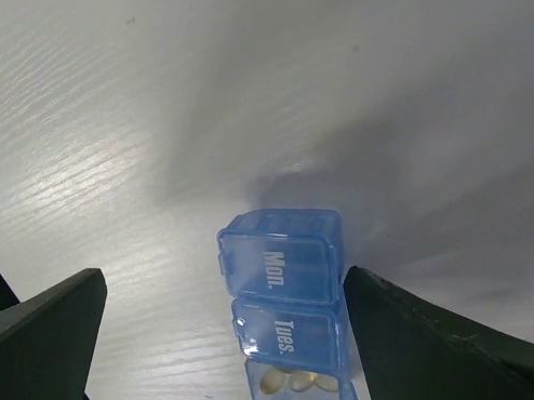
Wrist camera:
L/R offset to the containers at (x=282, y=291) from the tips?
Right 2.0 cm

